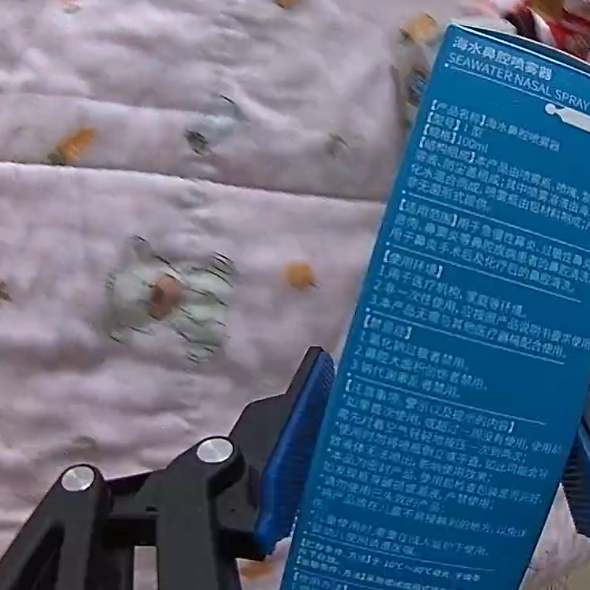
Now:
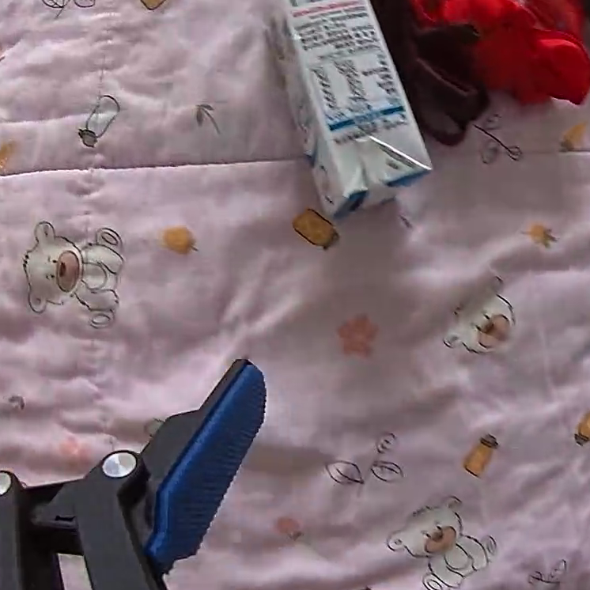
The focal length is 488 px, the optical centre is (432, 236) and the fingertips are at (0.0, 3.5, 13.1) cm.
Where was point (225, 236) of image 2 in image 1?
[344, 276]
